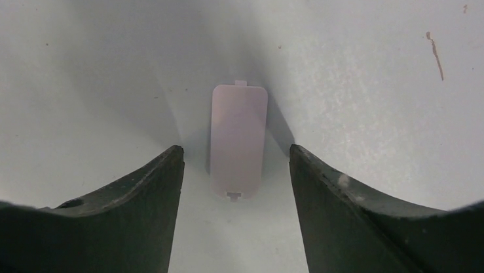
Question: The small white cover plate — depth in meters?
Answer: The depth is 0.15m.

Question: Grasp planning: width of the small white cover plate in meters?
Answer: Something like 0.03m.

